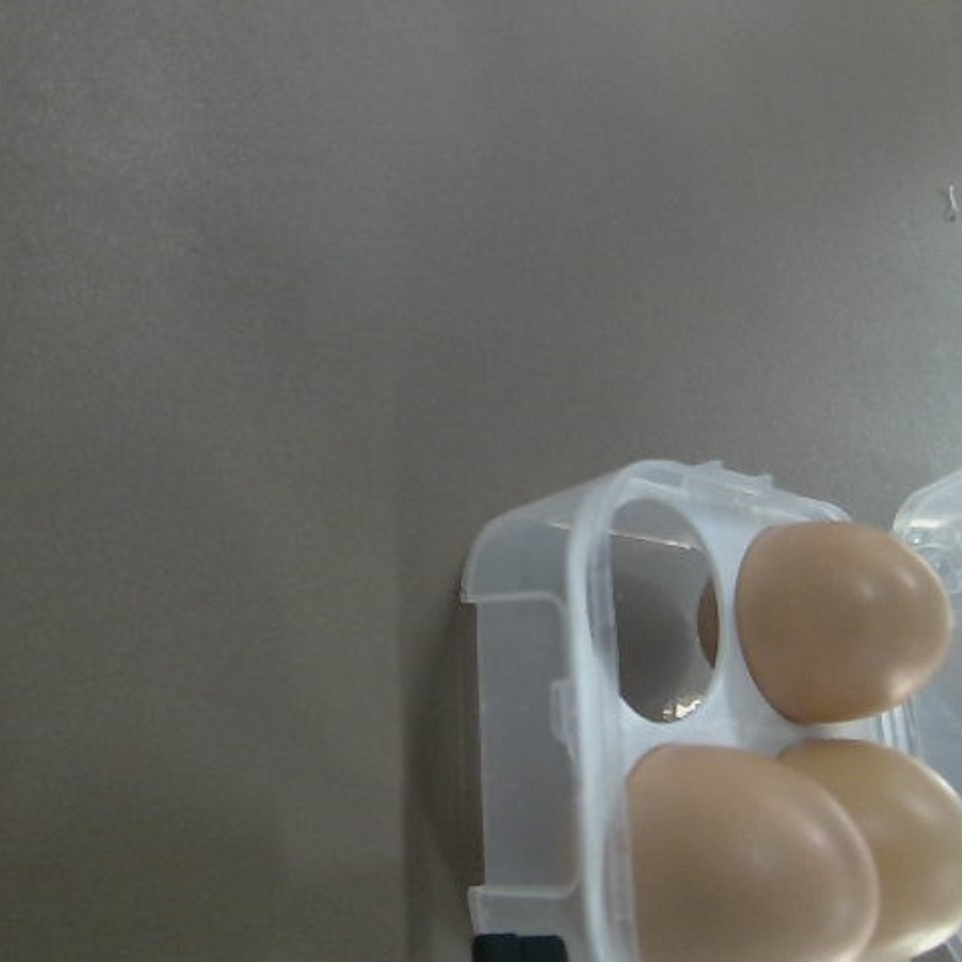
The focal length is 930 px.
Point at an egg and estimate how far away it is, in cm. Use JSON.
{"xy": [754, 870], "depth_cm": 14.5}
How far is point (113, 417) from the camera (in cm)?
15.2
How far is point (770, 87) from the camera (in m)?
0.34
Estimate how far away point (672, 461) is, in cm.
23.7
